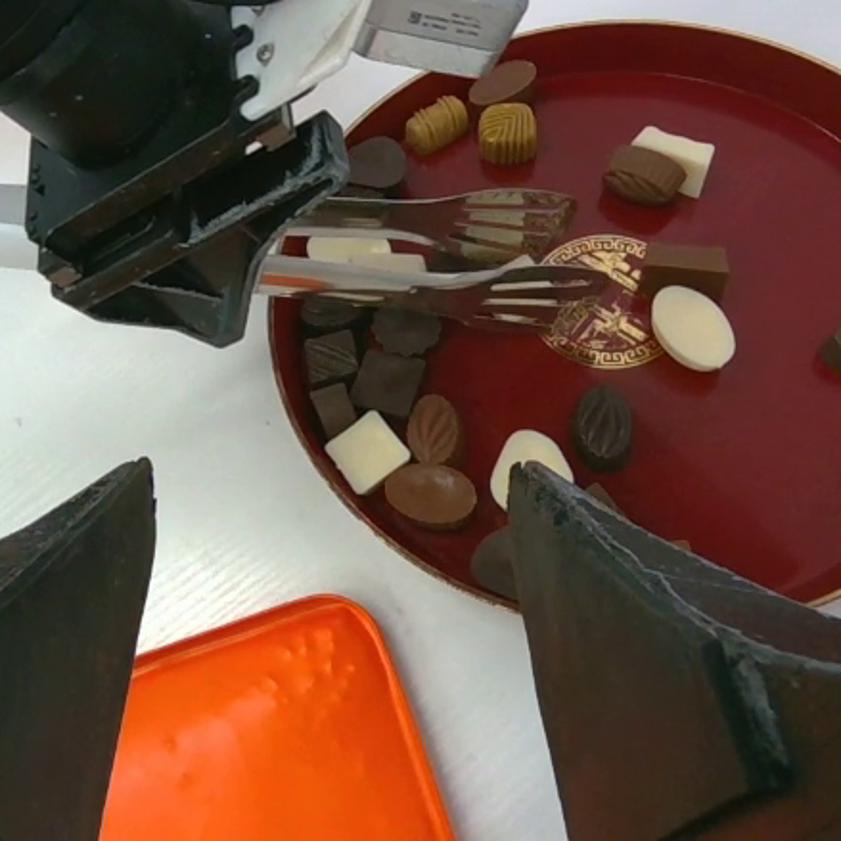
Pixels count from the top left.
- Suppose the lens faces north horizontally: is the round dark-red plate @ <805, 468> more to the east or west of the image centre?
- east
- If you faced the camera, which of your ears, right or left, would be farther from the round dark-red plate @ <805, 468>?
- right
